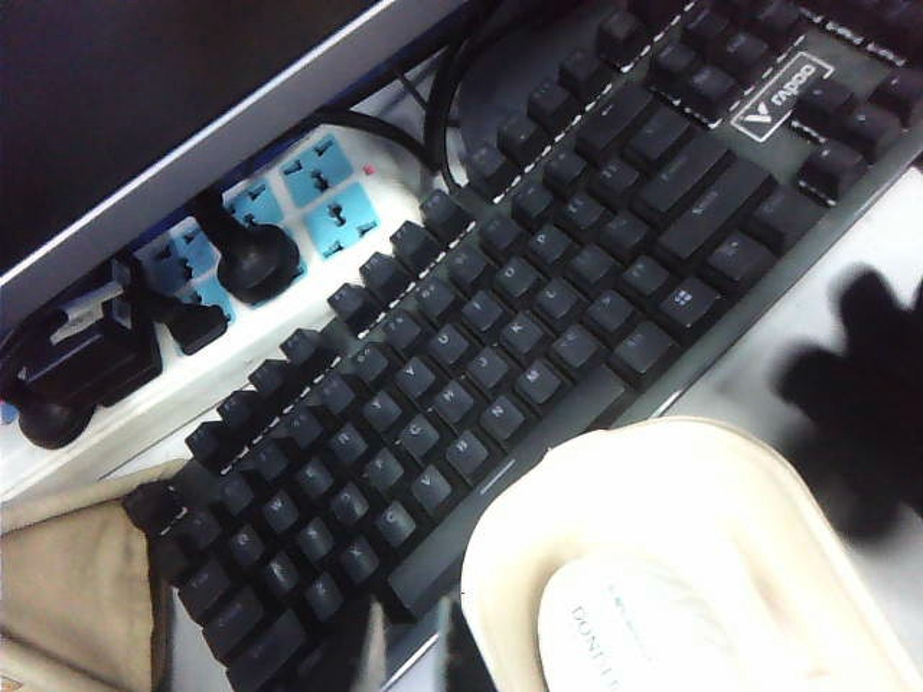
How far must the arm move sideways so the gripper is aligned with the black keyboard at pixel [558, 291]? Roughly 0.041 m right for the black keyboard at pixel [558, 291].
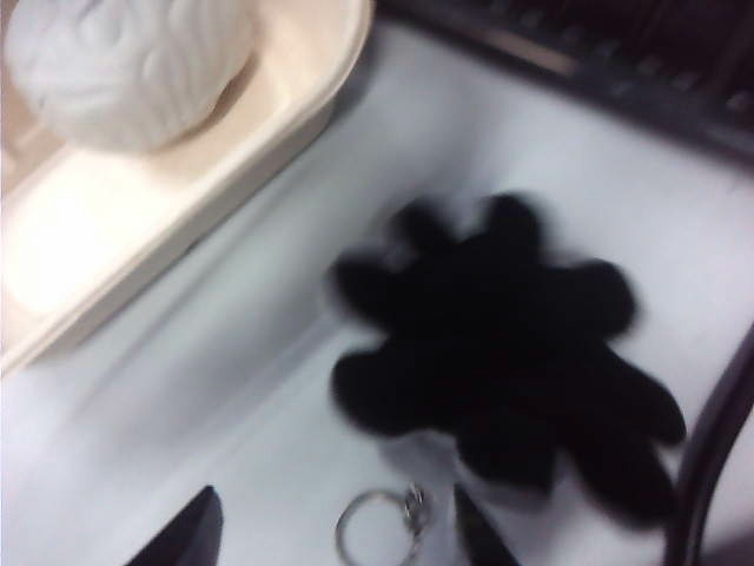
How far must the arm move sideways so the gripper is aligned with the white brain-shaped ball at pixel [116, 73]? Roughly 0.067 m left for the white brain-shaped ball at pixel [116, 73].
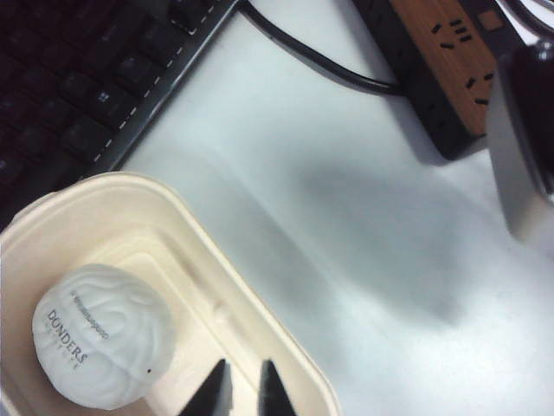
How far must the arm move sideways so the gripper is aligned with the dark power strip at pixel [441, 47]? Roughly 0.104 m right for the dark power strip at pixel [441, 47].
